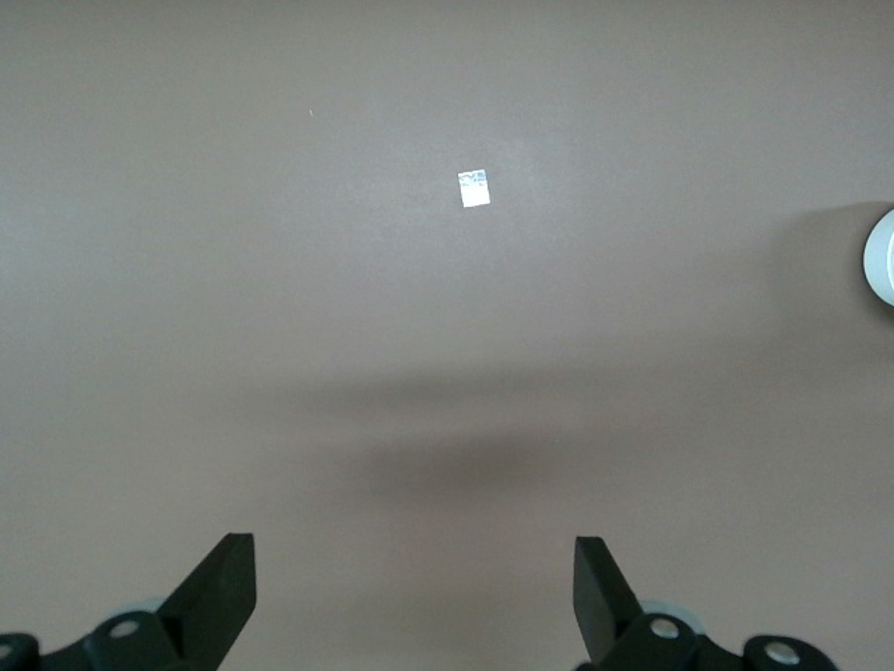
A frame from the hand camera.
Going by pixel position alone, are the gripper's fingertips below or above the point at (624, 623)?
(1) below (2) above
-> (2)
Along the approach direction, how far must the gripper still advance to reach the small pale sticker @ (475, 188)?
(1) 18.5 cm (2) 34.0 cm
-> (2)
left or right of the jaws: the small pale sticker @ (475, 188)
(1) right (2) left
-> (1)
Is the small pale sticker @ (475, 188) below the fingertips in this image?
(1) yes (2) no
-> (2)
